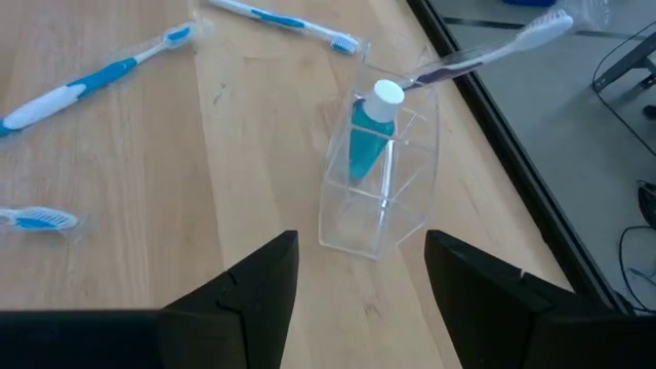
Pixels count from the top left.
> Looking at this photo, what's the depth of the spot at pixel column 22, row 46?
about 11.0 inches
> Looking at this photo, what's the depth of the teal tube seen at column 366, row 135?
about 9.8 inches
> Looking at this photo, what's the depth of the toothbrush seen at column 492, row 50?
about 9.3 inches
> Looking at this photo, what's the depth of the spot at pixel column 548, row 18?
about 8.3 inches
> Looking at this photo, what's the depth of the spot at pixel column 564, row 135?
about 72.7 inches
